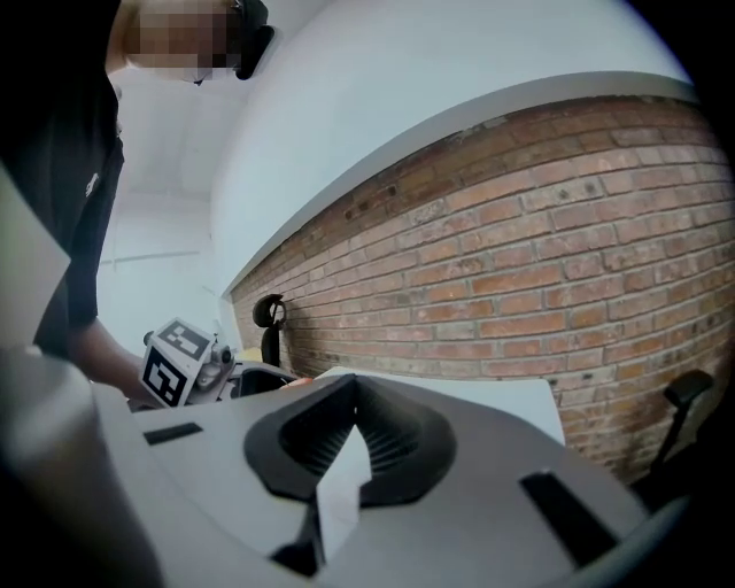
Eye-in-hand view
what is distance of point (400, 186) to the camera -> 19.0 inches
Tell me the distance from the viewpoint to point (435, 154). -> 15.7 inches
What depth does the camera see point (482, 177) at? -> 13.6 inches
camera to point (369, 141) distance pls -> 14.2 inches
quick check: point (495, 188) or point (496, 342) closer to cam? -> point (495, 188)
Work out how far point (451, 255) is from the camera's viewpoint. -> 17.1 inches
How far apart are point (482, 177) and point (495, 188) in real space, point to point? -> 1.8 inches
